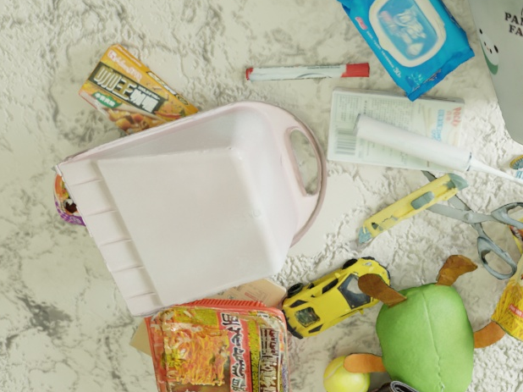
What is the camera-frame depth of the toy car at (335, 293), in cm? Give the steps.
Opposite edges: (285, 318), (388, 272)
Real size parallel to the image plane ≈ 14.8 cm
Apparent size = √((388 − 285)² + (318 − 272)²) = 113 px
Focal length ≈ 780 px
Distance = focal length × real size / apparent size = 780 × 14.8 / 113 = 102.2 cm
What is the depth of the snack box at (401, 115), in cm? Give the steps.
Opposite edges: (329, 123), (460, 137)
Real size parallel to the image plane ≈ 15.8 cm
Apparent size = √((460 − 329)² + (137 − 123)²) = 132 px
Distance = focal length × real size / apparent size = 780 × 15.8 / 132 = 93.4 cm
